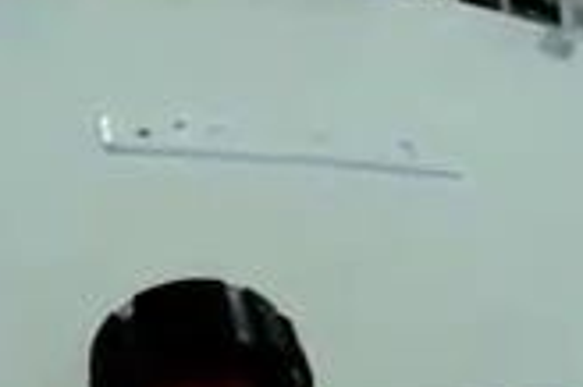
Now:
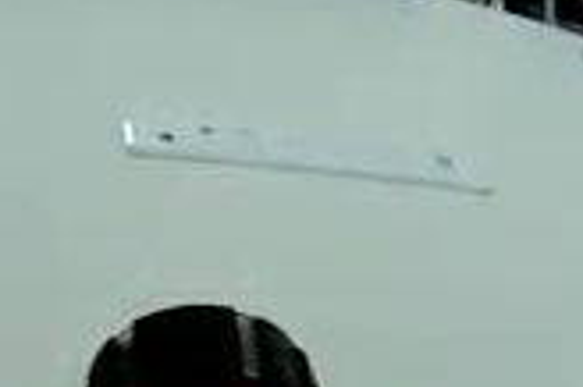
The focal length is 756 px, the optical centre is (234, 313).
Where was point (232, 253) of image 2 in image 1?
[214, 239]
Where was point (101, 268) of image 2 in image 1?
[88, 256]
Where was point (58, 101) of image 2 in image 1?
[35, 101]
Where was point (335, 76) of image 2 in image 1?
[300, 69]
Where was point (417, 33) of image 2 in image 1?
[379, 25]
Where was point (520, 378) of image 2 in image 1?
[491, 345]
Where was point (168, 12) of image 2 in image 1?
[135, 12]
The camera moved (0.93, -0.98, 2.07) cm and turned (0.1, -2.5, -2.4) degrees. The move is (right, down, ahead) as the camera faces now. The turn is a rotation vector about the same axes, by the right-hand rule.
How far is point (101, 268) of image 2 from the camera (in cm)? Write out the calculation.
Same point in image 1: (88, 256)
Lens distortion: small
Corrected for the turn = (88, 256) rotated by (-0.1, 2.5, 2.4) degrees = (124, 252)
Shift in x = 124 − 101 = 23 px
Pixels from centre = 124 − 234 = -110 px
Depth = (focal length × move right − pixels from centre × move ahead) / shift = (756 × 0.93 − (-110) × 2.07) / 23 = (703.08 − (-227.7)) / 23 = 930.78 / 23 = 40.5 cm
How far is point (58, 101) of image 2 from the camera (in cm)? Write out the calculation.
Same point in image 1: (35, 101)
Lens distortion: too large to triangulate
Depth by eye ≈ 53.7 cm
